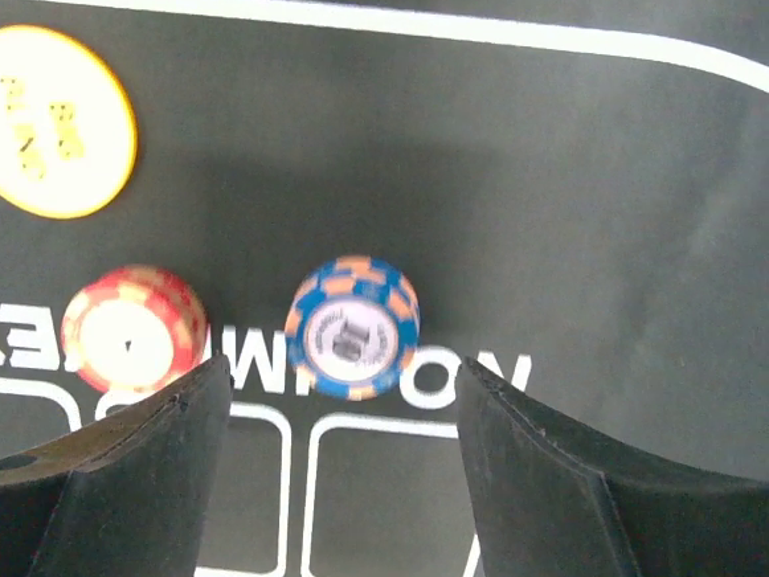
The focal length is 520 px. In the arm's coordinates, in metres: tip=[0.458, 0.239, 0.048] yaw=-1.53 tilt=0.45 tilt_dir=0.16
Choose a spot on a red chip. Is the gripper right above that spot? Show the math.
Red chip: at (133, 327)
Going straight down, the gripper lands at: (342, 355)
Offset right in the image ≈ -0.062 m
Offset up in the image ≈ 0.010 m
Image right, in the arm's axes = (cos(yaw), sin(yaw)) = (cos(-1.53), sin(-1.53)) = (0.041, -0.999)
Image up, in the arm's axes = (-sin(yaw), cos(yaw)) = (0.999, 0.041)
Move = offset right × image right + offset up × image up = -0.062 × (0.041, -0.999) + 0.010 × (0.999, 0.041) = (0.007, 0.062) m
Goal = tip + move = (0.458, 0.239) + (0.007, 0.062) = (0.465, 0.301) m
Length of the move = √(0.007² + 0.062²) = 0.062 m
Lined up (within 0.02 m)? 0.062 ≥ 0.02, so no
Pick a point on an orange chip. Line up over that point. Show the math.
Orange chip: at (43, 121)
Going straight down, the gripper lands at: (342, 355)
Offset right in the image ≈ -0.082 m
Offset up in the image ≈ 0.066 m
Image right, in the arm's axes = (cos(yaw), sin(yaw)) = (cos(-1.53), sin(-1.53)) = (0.041, -0.999)
Image up, in the arm's axes = (-sin(yaw), cos(yaw)) = (0.999, 0.041)
Move = offset right × image right + offset up × image up = -0.082 × (0.041, -0.999) + 0.066 × (0.999, 0.041) = (0.063, 0.085) m
Goal = tip + move = (0.458, 0.239) + (0.063, 0.085) = (0.521, 0.324) m
Length of the move = √(0.063² + 0.085²) = 0.106 m
Already lined up (within 0.02 m)? 0.106 ≥ 0.02, so no
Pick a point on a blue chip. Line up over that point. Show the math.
Blue chip: at (354, 326)
Going straight down, the gripper lands at: (342, 355)
Offset right in the image ≈ 0.003 m
Offset up in the image ≈ 0.011 m
Image right, in the arm's axes = (cos(yaw), sin(yaw)) = (cos(-1.53), sin(-1.53)) = (0.041, -0.999)
Image up, in the arm's axes = (-sin(yaw), cos(yaw)) = (0.999, 0.041)
Move = offset right × image right + offset up × image up = 0.003 × (0.041, -0.999) + 0.011 × (0.999, 0.041) = (0.011, -0.003) m
Goal = tip + move = (0.458, 0.239) + (0.011, -0.003) = (0.469, 0.236) m
Length of the move = √(0.011² + (-0.003)²) = 0.011 m
Already lined up (within 0.02 m)? 0.011 < 0.02, so yes
